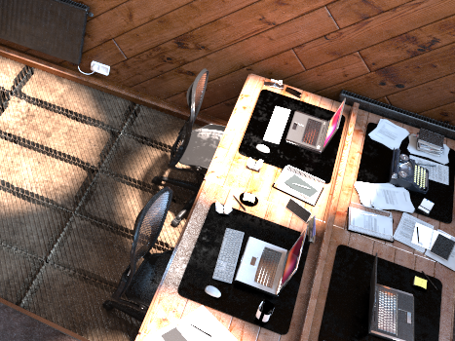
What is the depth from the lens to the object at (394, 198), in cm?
606.0
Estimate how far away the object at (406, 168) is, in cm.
623.9
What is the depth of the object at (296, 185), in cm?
602.1
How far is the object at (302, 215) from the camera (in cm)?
574.4
